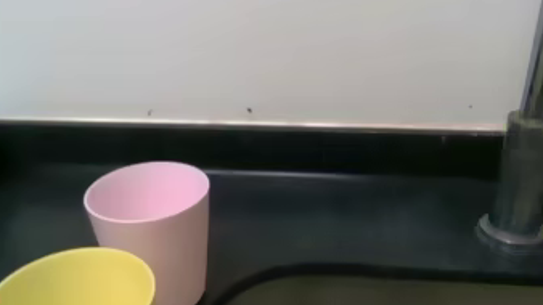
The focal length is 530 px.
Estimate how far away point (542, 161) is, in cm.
36.3
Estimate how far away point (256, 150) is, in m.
0.50
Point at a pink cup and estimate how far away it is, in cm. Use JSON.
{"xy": [146, 201], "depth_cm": 35.5}
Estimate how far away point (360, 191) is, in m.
0.46
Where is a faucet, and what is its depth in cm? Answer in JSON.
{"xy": [510, 230], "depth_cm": 38.9}
